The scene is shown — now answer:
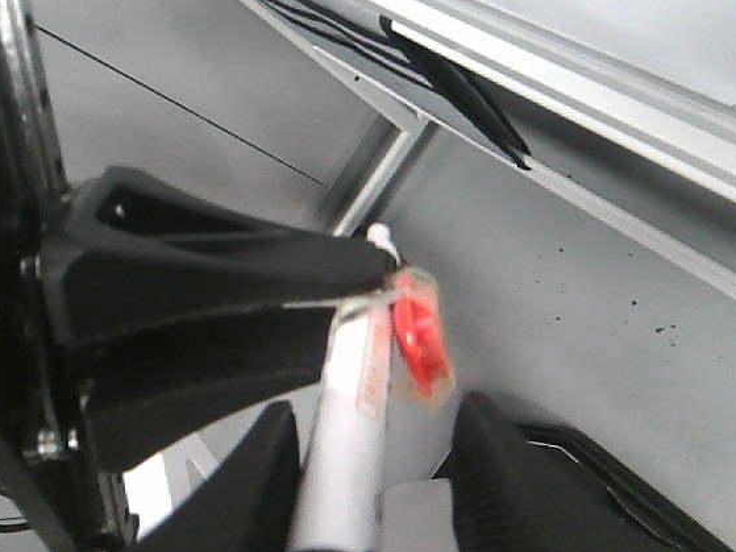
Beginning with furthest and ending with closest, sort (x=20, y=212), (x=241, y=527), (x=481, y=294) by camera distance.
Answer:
(x=481, y=294)
(x=20, y=212)
(x=241, y=527)

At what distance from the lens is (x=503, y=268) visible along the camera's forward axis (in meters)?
1.136

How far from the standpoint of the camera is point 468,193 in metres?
1.210

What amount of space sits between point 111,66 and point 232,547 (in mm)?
906

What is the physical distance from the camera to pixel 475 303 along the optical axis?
1.151 meters

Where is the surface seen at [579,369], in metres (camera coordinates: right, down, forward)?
(0.336, 0.148, 1.019)

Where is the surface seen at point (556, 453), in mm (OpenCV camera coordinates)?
(278, 262, 954)

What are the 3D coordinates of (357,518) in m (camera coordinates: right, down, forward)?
(-0.002, 0.036, 0.097)

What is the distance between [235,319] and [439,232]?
3.551 ft

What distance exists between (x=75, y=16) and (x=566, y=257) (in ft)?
2.610

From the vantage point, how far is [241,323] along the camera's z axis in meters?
0.166

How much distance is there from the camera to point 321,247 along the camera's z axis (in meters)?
0.160

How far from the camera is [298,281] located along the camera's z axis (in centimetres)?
14.7

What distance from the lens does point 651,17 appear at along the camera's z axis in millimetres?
189

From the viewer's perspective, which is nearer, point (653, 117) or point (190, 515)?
point (190, 515)

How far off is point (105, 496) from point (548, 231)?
1008 mm

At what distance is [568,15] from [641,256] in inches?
33.69

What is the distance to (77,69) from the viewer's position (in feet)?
2.758

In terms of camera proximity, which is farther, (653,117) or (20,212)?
(653,117)

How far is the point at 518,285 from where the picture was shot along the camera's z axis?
111.2 cm

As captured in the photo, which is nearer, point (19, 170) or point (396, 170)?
point (19, 170)

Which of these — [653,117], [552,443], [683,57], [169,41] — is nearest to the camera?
[683,57]

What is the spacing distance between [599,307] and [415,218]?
0.403 meters
